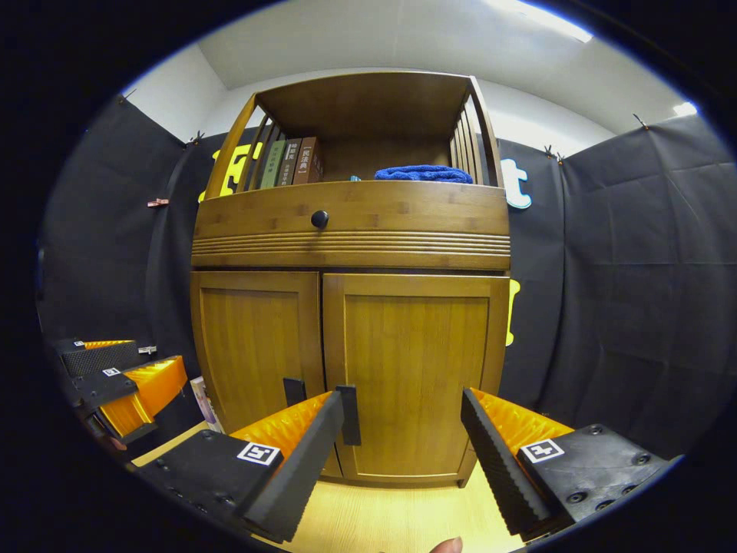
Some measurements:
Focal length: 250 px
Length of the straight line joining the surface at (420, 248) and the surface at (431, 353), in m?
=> 0.171 metres
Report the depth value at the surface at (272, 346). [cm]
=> 36.1 centimetres
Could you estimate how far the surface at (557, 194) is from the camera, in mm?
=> 850 millimetres
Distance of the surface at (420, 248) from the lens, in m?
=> 0.338 metres
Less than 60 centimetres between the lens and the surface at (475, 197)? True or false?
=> True
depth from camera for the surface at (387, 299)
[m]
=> 0.340 metres
